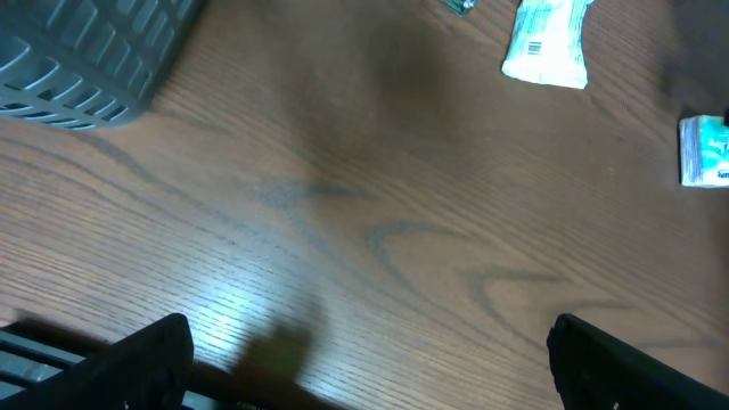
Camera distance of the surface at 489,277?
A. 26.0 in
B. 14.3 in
B
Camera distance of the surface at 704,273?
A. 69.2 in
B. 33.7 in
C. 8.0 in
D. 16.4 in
D
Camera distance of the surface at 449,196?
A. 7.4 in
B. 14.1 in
B
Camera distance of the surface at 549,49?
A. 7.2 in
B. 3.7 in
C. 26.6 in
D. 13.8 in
D
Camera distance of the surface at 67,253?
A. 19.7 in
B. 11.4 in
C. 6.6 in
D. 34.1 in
B
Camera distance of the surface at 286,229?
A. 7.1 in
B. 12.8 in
B
